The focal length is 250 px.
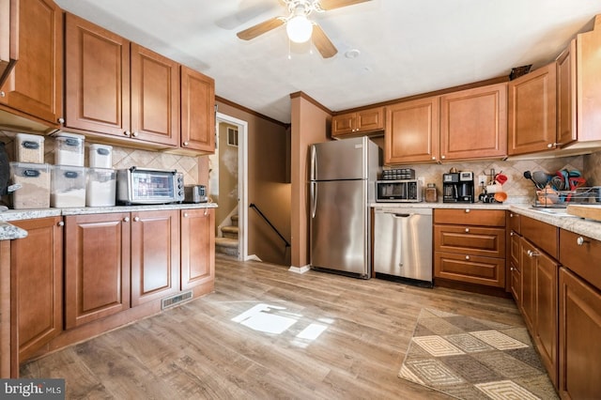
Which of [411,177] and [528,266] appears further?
[411,177]

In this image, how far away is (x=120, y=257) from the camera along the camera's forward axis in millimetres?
1844

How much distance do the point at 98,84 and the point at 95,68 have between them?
0.11 meters

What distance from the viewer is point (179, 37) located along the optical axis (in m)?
2.19

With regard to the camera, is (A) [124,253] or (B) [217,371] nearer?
(B) [217,371]

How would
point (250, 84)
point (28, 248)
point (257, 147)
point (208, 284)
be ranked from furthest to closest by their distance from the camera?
point (257, 147) → point (250, 84) → point (208, 284) → point (28, 248)

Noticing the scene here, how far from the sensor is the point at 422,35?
2123mm

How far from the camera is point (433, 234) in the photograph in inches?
109

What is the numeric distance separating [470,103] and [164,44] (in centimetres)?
325

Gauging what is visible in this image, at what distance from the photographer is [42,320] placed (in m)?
1.45

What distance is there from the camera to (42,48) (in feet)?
4.99

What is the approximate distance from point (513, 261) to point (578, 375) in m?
1.57

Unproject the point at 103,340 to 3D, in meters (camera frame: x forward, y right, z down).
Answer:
(1.70, -1.35, 0.96)

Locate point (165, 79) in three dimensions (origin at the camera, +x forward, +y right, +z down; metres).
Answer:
(2.23, -1.21, -1.08)

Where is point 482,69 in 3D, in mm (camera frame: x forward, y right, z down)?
(2678, 1962, -1404)

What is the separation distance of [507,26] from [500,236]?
1.83m

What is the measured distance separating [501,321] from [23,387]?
2.93 m

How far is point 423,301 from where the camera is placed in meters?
2.37

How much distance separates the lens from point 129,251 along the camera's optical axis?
1890 mm

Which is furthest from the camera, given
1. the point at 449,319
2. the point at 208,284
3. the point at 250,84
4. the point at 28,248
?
the point at 250,84

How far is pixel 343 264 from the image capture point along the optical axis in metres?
3.18

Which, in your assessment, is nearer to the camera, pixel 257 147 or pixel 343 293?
pixel 343 293

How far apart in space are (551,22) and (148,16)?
315cm
